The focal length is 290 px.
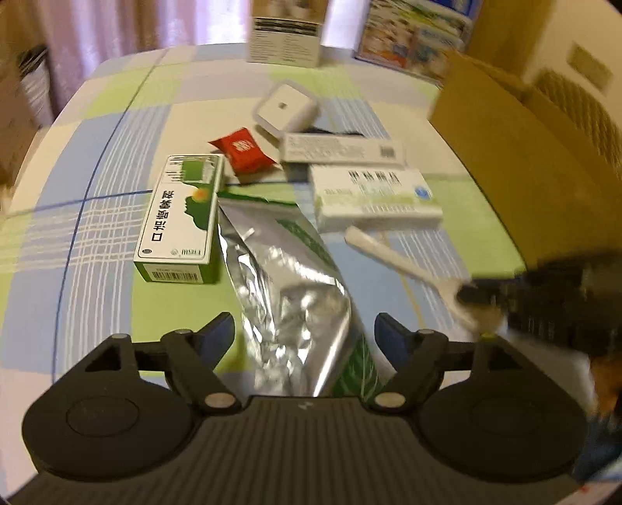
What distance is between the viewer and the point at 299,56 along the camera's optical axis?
0.43 metres

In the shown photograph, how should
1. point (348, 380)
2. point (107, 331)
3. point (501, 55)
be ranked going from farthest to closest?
point (501, 55), point (107, 331), point (348, 380)

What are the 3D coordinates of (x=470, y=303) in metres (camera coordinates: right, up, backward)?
(0.133, -0.045, -0.205)

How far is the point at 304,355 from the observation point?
124 millimetres

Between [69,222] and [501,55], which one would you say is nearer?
[69,222]

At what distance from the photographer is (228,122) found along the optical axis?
1.035ft

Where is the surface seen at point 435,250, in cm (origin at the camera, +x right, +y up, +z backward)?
(12.1, -0.2, -25.4)

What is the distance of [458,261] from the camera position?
0.25 m

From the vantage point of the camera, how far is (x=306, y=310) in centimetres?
13.1

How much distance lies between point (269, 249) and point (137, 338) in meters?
0.12

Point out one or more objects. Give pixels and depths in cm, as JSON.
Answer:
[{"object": "foil pouch", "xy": [288, 288], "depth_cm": 13.5}]

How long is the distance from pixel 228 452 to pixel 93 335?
0.18m

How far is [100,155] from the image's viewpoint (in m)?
0.26

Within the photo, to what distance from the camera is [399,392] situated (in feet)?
0.21

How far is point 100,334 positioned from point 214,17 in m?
1.37

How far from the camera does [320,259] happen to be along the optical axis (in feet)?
0.50

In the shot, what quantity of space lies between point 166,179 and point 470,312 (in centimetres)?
27.2

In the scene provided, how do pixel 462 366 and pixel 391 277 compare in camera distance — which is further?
pixel 391 277
